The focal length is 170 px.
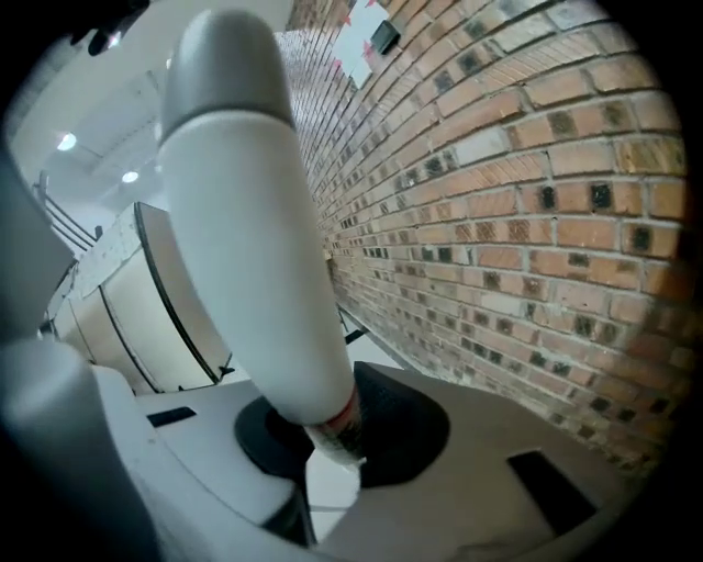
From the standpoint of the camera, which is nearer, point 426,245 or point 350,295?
point 426,245

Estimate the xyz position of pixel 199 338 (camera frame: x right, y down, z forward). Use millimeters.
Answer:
(-1388, 562, 1208)

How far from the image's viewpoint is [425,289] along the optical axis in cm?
56.1

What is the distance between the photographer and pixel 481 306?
0.372 meters

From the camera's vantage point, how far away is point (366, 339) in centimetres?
133.1

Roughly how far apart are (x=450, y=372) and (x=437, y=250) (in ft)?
1.663

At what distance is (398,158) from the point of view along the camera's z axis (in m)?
0.426

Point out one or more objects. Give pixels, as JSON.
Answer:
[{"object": "thick white handle", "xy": [247, 221]}]

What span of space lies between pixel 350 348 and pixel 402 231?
1.044m

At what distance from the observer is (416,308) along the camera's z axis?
64.5 centimetres

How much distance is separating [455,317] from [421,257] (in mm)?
228

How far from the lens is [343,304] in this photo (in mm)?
1758

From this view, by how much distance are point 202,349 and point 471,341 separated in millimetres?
1945

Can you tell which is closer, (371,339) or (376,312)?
(376,312)

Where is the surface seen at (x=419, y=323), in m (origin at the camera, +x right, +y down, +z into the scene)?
(0.311, 0.189, 0.665)

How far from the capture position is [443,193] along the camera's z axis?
358 mm

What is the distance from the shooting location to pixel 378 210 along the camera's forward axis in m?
0.626

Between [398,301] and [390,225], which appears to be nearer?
[390,225]
